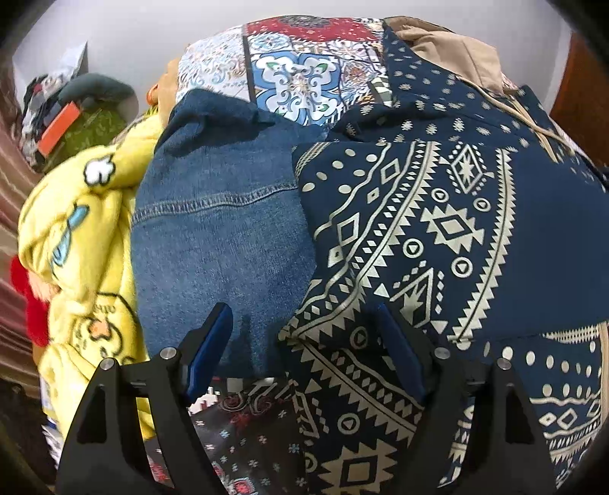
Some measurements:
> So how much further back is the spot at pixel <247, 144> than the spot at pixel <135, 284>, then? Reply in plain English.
The camera's distance to the spot at pixel <247, 144> is greater than its distance to the spot at pixel <135, 284> by 77 millimeters.
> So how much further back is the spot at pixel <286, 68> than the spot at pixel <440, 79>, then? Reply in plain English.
The camera's distance to the spot at pixel <286, 68> is greater than its distance to the spot at pixel <440, 79> by 67 millimeters.
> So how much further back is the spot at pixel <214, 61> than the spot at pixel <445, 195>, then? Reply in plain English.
The camera's distance to the spot at pixel <214, 61> is greater than its distance to the spot at pixel <445, 195> by 102 millimeters.
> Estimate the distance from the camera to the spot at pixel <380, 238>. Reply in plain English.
The spot at pixel <380, 238> sits 124 millimeters from the camera.
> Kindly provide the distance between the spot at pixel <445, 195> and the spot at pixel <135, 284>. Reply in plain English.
From the spot at pixel <445, 195> to the spot at pixel <135, 284> it is 242 millimeters.
